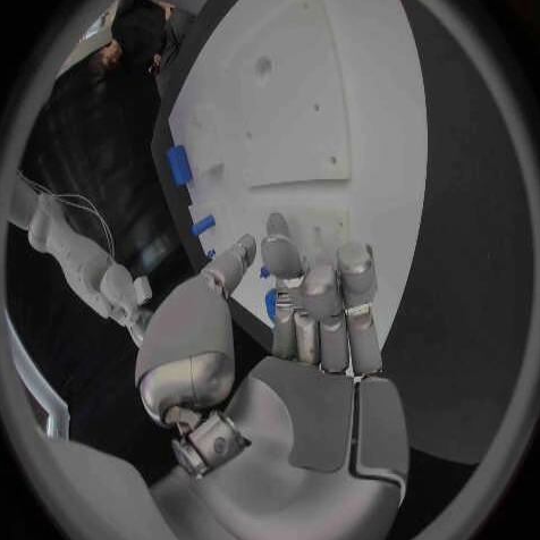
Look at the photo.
By my estimate, point [195, 258] is 52.4cm from the camera.
Measured point to point, point [195, 258] and point [317, 103] are 54.0cm apart.
The range from the camera to point [386, 326] is 12.4cm.
Looking at point [267, 317] and point [317, 103], the one further back is point [267, 317].
By my estimate, point [317, 203] is 12.0cm from the camera.
Comparing how far point [308, 197] and point [335, 133] are from the camera, the nearer is point [335, 133].
The estimated distance from point [317, 203] to point [267, 317] is 22.4cm.
